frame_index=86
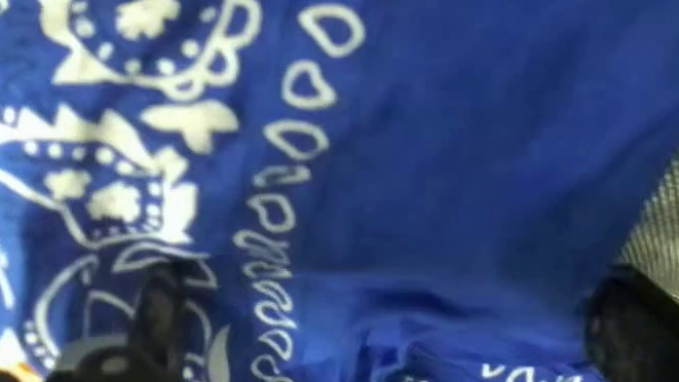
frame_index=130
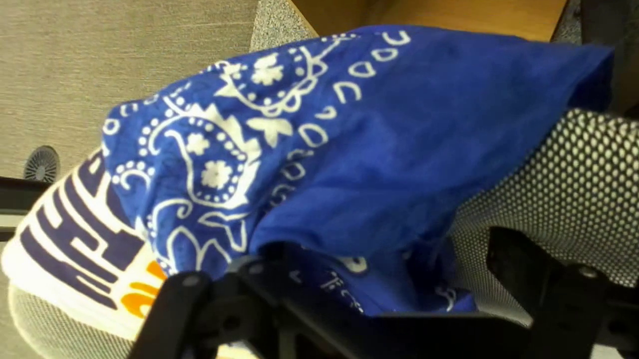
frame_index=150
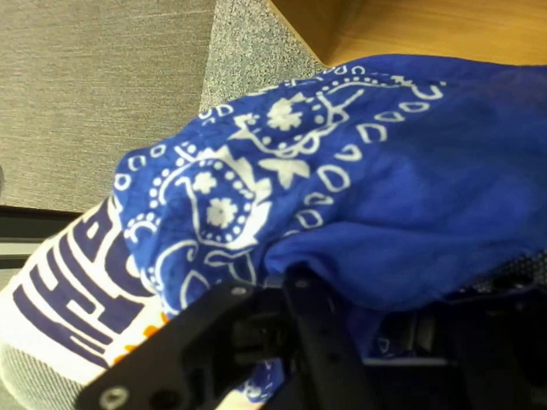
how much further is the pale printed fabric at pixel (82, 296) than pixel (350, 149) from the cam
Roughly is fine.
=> ~53 mm
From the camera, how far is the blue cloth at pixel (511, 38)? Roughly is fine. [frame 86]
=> ~119 mm
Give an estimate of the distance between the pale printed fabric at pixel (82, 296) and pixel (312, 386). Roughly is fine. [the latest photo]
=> ~139 mm
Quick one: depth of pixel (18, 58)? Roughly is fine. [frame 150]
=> ~1582 mm
